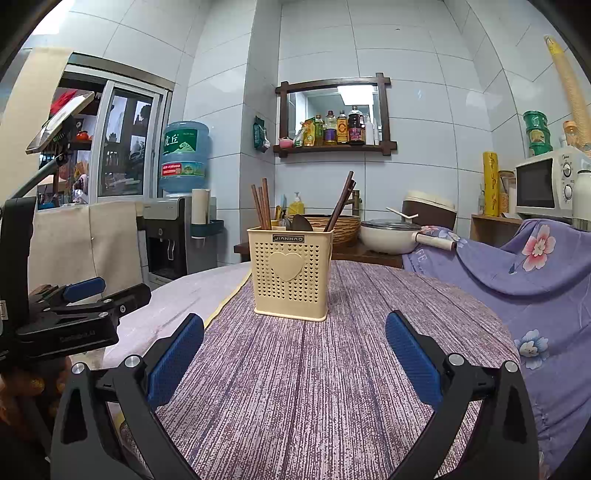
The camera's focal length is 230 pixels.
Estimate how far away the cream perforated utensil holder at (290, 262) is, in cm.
39.1
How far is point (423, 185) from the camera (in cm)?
114.5
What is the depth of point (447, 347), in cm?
25.8
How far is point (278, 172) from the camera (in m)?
1.448
